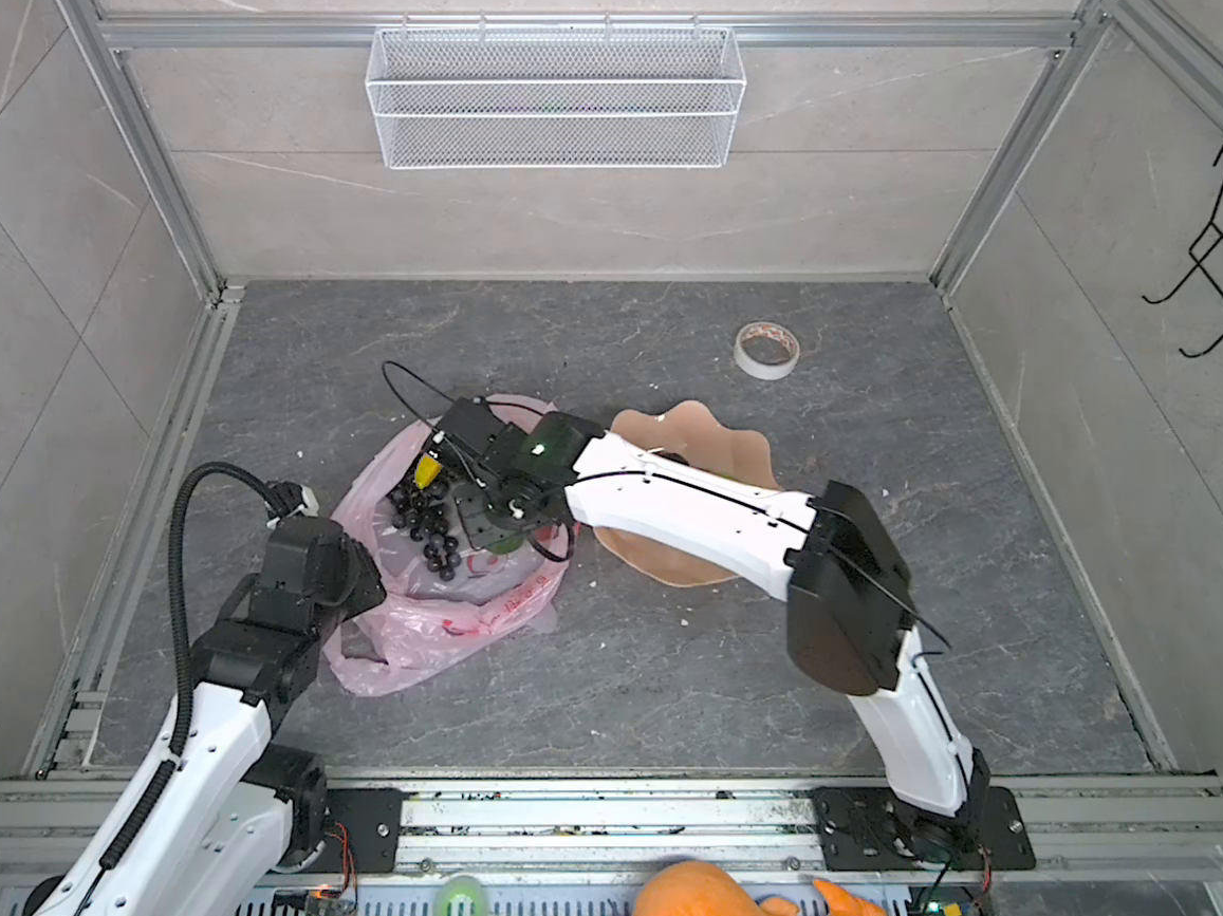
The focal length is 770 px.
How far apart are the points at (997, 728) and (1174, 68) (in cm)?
71.4
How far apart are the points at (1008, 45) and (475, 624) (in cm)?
95.1
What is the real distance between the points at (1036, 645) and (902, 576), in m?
0.467
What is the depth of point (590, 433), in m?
0.623
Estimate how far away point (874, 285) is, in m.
1.228
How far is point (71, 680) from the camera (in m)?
0.896
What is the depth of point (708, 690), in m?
0.842
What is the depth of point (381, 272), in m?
1.252
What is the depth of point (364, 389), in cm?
109.8
